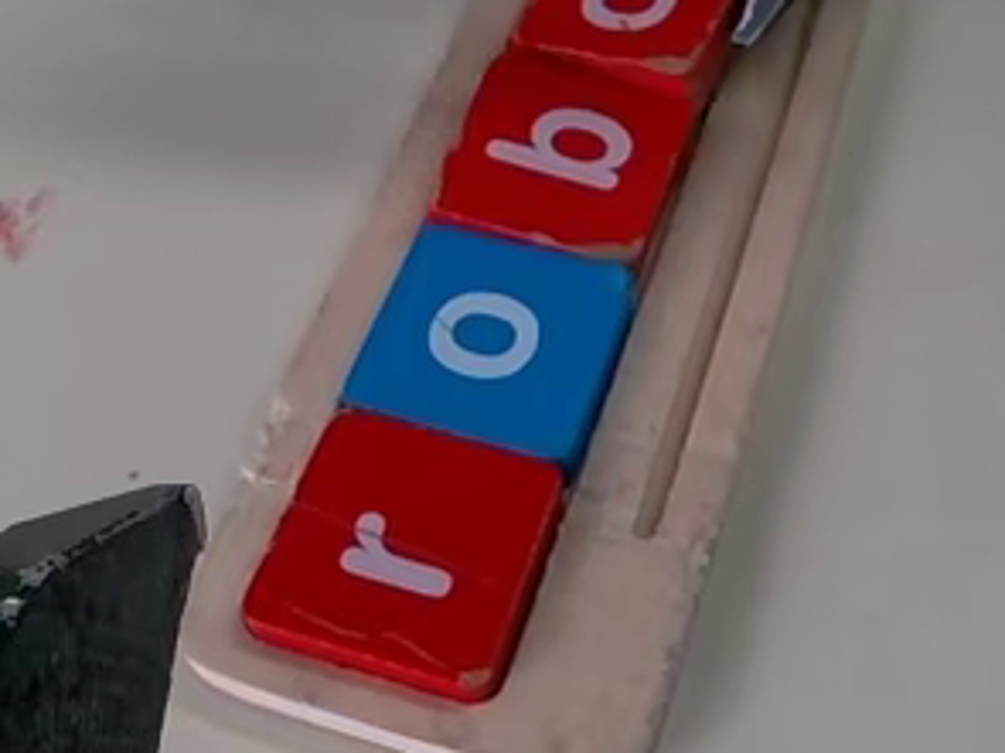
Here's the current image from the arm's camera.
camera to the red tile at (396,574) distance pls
15.9 centimetres
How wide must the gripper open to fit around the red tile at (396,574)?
3.1 centimetres
